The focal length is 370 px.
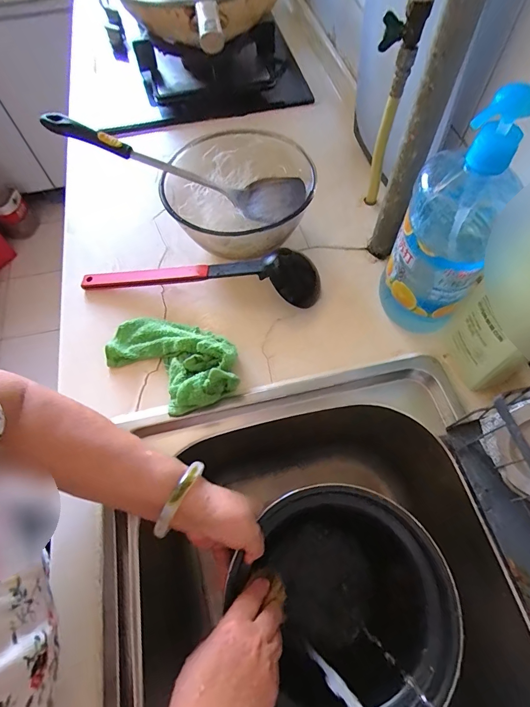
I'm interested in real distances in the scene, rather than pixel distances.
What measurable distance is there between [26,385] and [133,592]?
0.766 ft

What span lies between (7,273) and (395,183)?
56.43 inches

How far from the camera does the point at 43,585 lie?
0.270m

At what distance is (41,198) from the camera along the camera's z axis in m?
1.501

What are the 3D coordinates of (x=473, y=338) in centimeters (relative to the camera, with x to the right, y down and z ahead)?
(23.1, -1.6, 40.5)

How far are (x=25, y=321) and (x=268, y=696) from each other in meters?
1.471

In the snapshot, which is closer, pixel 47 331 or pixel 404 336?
pixel 404 336

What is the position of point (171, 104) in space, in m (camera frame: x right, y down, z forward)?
(-0.179, -0.476, 0.701)

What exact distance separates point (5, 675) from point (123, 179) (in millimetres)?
541

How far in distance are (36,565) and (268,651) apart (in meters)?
0.210

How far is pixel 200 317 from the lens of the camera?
20.27 inches

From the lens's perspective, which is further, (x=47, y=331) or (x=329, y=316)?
(x=47, y=331)

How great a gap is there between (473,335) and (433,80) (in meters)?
0.256

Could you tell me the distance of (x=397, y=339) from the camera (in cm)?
49.1

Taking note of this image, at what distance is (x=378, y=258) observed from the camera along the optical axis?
0.550 metres

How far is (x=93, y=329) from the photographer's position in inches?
19.38

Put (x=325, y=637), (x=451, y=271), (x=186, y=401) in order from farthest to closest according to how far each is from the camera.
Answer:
(x=325, y=637)
(x=186, y=401)
(x=451, y=271)

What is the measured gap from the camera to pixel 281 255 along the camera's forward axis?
48.3 centimetres

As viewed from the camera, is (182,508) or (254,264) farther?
(254,264)

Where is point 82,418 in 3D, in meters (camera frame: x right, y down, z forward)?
(-0.169, 0.060, 0.338)

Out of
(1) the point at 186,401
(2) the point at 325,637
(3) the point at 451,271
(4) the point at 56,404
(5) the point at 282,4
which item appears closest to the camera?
(4) the point at 56,404

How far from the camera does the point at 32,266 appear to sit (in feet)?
4.665

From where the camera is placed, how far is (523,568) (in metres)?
0.342
